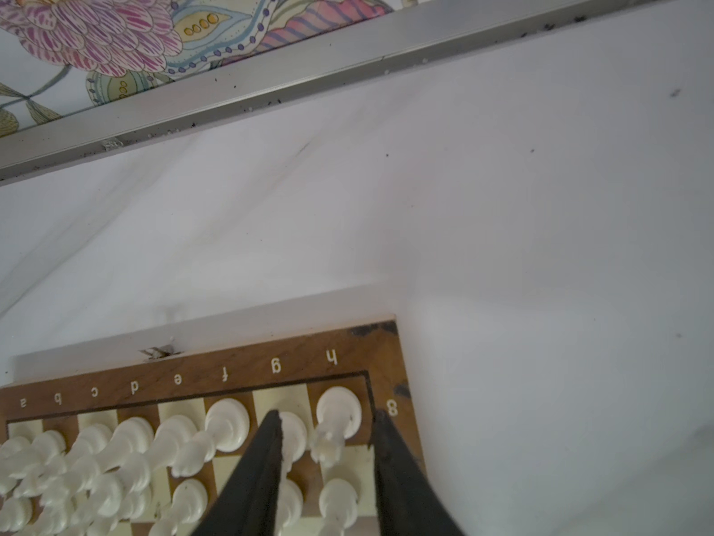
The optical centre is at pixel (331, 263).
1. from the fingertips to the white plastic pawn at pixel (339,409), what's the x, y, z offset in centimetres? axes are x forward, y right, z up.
[2.0, 0.7, -0.4]
